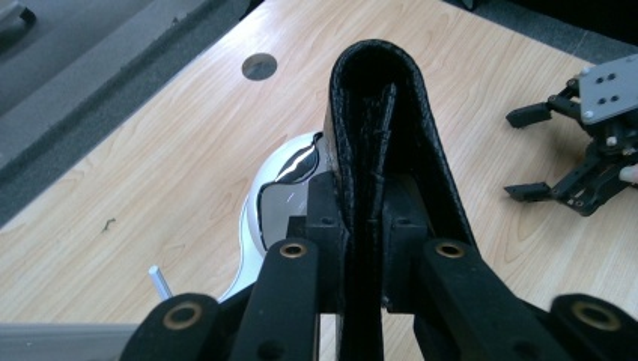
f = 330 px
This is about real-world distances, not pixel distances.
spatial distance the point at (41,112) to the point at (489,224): 58.7 in
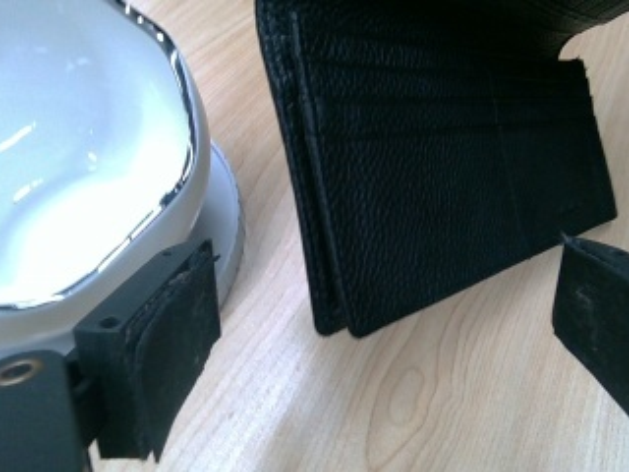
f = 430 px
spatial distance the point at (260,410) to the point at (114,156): 5.5 in
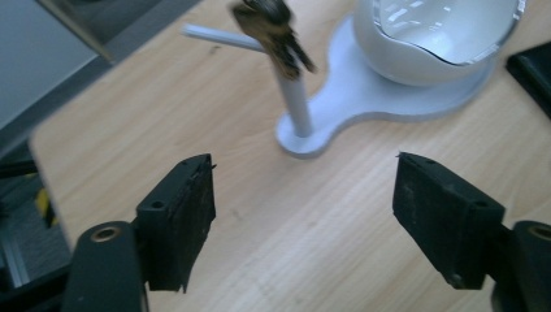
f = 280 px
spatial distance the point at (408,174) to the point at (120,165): 13.4 in
